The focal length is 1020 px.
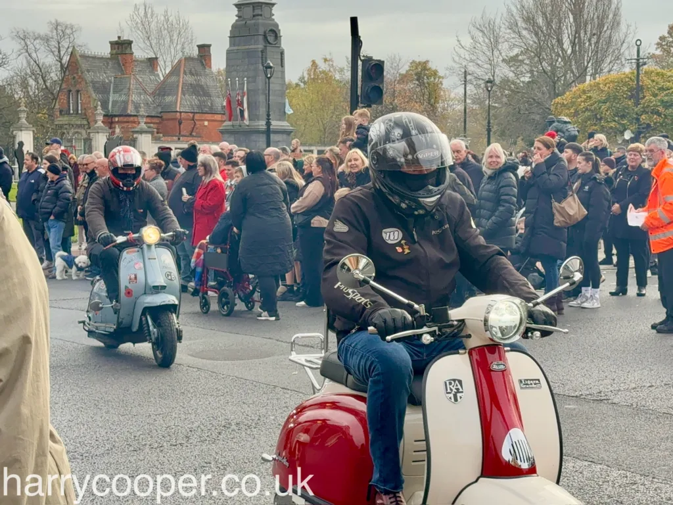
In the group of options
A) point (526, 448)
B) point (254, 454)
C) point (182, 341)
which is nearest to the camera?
point (526, 448)

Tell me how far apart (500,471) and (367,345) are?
0.77 meters

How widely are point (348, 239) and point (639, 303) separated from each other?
9.12 meters

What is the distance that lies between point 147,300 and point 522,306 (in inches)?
221

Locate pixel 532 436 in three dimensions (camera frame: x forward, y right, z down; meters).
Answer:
(3.75, 0.72, 0.68)

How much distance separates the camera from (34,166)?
58.5 feet

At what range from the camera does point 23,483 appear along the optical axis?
2.19 meters

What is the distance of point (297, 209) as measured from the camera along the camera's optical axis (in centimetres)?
1232

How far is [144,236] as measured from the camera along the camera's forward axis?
29.2 ft

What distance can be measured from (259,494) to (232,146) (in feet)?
46.3

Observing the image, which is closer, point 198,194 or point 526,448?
point 526,448

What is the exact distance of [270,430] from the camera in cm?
645

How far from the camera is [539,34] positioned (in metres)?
60.2

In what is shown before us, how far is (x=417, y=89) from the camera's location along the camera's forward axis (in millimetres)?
68438

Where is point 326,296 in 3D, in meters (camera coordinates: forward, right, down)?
(4.14, -0.04, 0.18)

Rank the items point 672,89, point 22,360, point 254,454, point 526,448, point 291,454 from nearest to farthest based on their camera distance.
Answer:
point 22,360, point 526,448, point 291,454, point 254,454, point 672,89

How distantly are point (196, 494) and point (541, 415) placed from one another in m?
2.16

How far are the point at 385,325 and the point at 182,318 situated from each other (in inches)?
335

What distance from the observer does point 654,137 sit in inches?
430

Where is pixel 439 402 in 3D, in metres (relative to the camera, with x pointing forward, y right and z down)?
(3.64, 0.37, 0.53)

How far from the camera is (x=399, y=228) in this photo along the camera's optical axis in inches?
171

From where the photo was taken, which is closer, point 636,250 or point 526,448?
point 526,448
